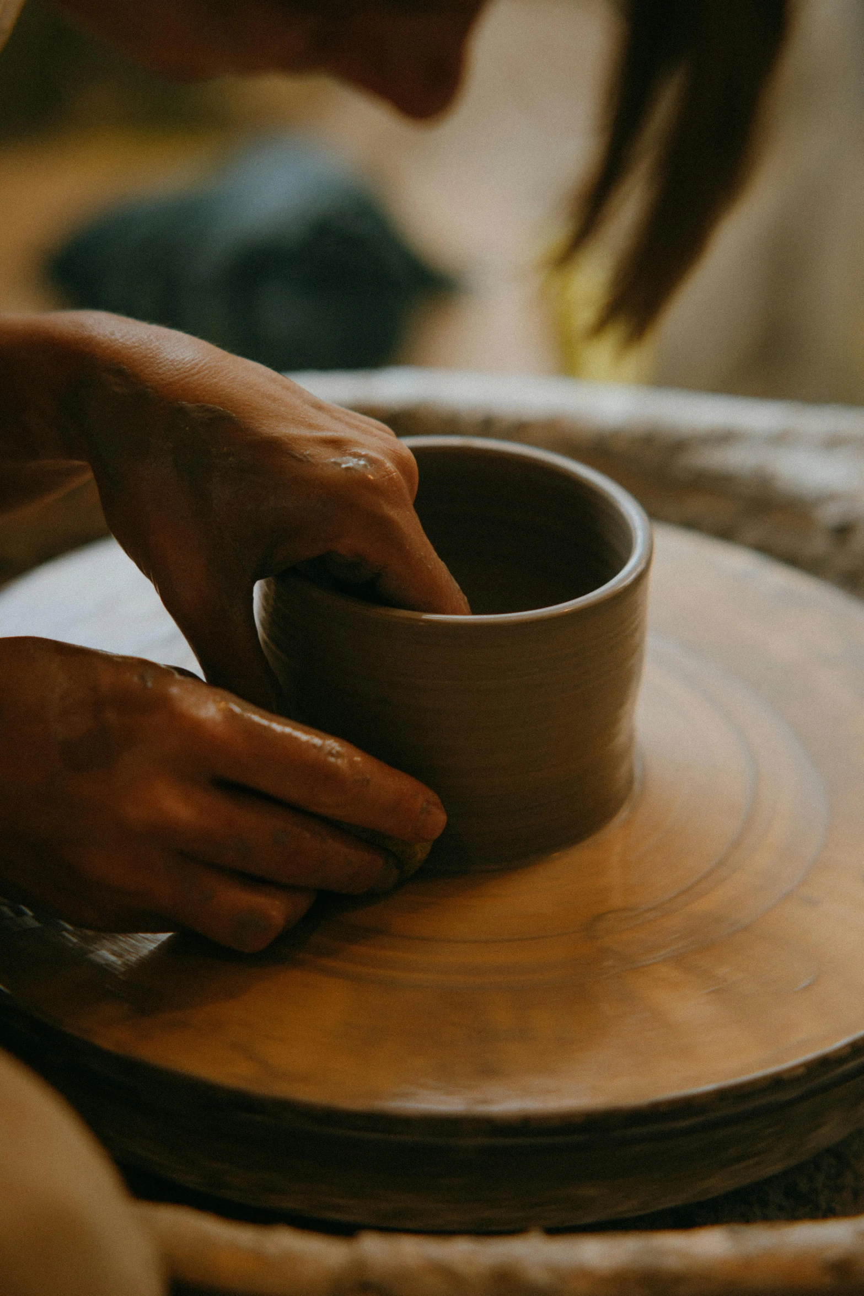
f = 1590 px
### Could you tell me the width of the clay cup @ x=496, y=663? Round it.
11 cm

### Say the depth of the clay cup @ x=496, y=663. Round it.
44 cm

